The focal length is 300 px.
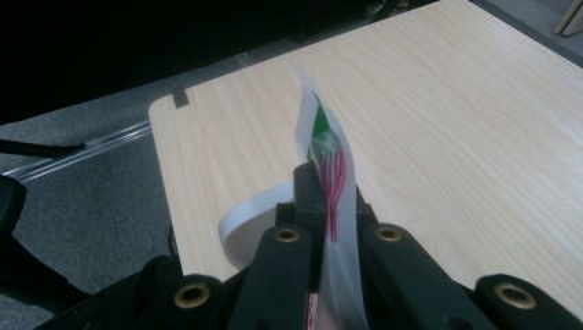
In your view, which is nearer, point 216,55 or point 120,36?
point 120,36

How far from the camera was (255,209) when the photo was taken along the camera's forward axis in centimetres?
14.9

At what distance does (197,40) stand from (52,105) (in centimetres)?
57.5

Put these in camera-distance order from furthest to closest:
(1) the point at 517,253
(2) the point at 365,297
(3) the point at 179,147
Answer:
(3) the point at 179,147, (1) the point at 517,253, (2) the point at 365,297

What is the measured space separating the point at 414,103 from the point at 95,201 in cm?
111.3

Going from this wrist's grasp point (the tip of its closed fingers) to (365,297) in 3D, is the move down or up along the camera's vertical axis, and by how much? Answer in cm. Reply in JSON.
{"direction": "down", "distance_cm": 2.5}

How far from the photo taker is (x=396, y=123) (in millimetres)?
397

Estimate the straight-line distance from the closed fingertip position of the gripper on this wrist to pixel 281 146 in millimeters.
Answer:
283

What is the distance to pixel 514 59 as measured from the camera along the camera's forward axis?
0.443 m

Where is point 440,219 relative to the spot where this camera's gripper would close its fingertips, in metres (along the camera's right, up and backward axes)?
(0.152, -0.052, -0.207)

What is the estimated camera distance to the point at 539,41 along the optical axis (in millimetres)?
1409

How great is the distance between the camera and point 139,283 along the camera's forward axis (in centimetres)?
45.2

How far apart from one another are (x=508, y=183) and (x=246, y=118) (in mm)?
332

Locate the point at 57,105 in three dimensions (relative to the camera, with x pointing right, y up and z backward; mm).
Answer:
(-846, 214, -1071)

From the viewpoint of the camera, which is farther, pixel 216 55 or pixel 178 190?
pixel 216 55

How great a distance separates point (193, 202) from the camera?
358 millimetres

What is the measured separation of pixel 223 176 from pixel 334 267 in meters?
0.316

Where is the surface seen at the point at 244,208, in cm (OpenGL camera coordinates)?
(-2.4, -2.2, -15.0)

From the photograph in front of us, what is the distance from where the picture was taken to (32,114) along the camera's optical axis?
106.9 cm

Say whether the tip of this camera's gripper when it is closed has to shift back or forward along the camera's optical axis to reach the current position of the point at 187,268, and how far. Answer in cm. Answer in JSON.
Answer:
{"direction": "forward", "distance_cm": 20.2}

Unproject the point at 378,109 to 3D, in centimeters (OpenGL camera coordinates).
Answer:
(12.1, 7.6, -41.3)

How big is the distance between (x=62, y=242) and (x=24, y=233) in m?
0.160

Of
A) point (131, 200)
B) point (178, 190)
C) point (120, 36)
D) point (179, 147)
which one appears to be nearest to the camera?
point (178, 190)

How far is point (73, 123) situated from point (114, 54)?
0.515 metres

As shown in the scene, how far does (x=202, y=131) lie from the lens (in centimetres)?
42.0

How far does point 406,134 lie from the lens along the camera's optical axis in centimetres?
38.6
